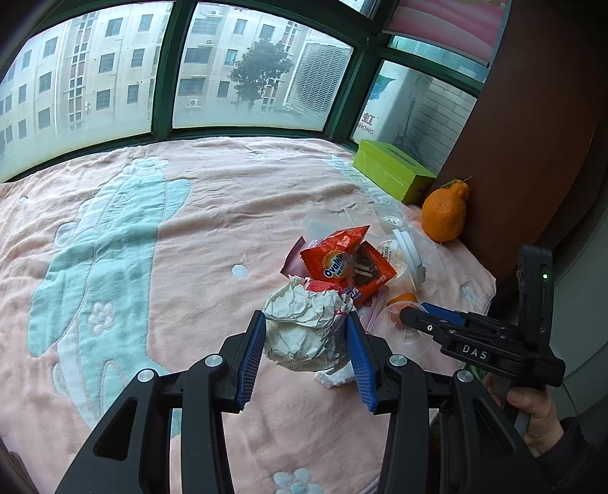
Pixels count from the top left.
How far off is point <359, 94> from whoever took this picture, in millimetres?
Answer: 696 mm
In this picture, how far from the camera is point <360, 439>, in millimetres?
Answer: 159 mm
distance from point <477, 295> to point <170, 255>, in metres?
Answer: 0.521 m
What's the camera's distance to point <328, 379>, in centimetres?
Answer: 19.7 cm
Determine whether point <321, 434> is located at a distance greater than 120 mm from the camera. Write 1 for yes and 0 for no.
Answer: 1
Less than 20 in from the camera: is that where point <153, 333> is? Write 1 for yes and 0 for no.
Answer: 1
